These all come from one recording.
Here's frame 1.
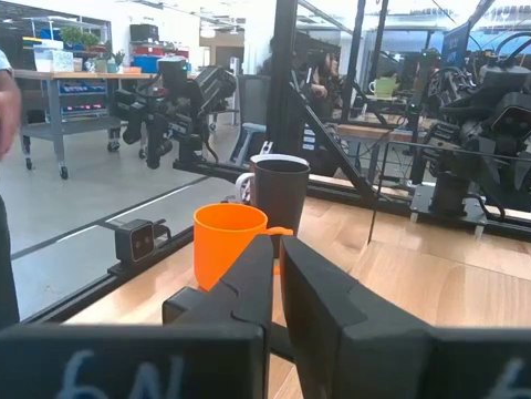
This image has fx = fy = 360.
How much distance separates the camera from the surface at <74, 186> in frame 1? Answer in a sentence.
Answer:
That's 315.1 cm.
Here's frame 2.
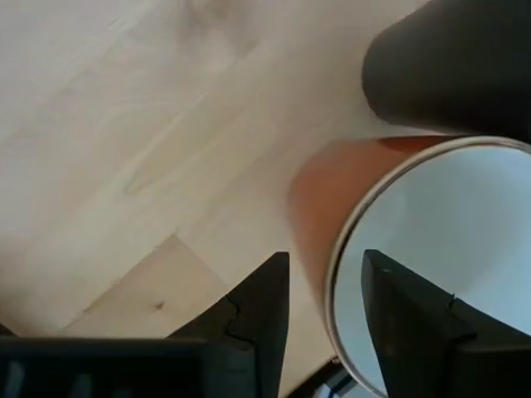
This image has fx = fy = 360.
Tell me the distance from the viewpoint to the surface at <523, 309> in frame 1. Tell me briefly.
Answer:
About 38.1 cm.
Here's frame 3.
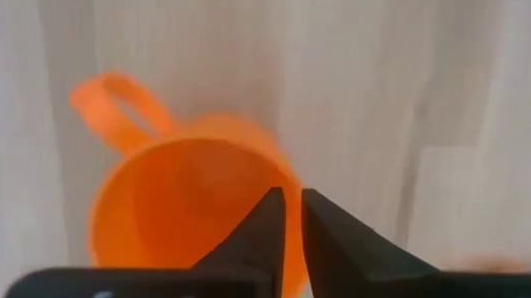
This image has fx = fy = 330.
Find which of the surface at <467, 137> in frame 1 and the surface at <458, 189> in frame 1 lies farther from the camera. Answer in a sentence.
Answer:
The surface at <458, 189> in frame 1 sits farther back.
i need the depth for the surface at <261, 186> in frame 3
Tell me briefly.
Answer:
Estimated at 18.8 cm.
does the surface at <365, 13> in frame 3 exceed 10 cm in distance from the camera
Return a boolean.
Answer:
true
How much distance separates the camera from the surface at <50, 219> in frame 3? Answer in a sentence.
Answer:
The depth is 23.6 cm.
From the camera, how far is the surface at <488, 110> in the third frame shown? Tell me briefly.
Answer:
24.4 cm.
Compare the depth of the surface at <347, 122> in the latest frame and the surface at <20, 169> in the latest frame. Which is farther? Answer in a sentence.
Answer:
The farther one is the surface at <20, 169> in the latest frame.
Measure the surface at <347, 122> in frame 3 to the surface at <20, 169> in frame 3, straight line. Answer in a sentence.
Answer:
They're about 22.3 cm apart.
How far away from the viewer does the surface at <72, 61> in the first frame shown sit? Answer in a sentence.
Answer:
It's 339.6 cm away.
